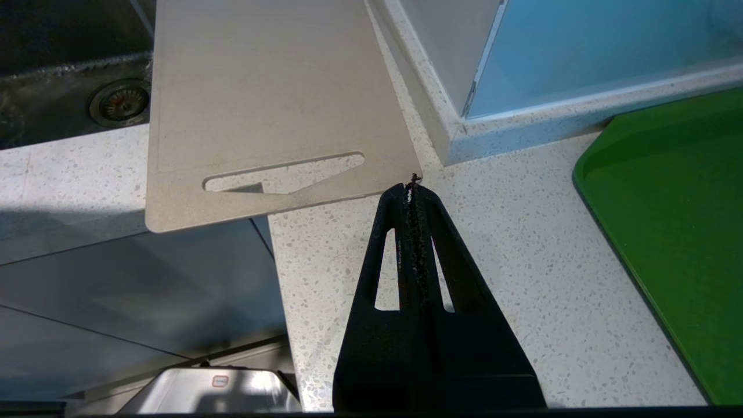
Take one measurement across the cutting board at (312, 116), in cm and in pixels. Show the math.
Physical span ≈ 25.7 cm
Edges: (150, 116), (401, 116)
Apparent span = 401 − 150 = 251 px
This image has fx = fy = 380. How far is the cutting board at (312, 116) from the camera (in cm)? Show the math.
Distance = focal length × physical span ÷ apparent span = 380 × 25.7 ÷ 251 = 38.9 cm
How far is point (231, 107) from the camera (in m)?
0.387
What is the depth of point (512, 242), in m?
0.329
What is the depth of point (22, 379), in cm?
75.0
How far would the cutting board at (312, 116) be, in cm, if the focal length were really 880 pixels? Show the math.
Distance = focal length × physical span ÷ apparent span = 880 × 25.7 ÷ 251 = 90.1 cm
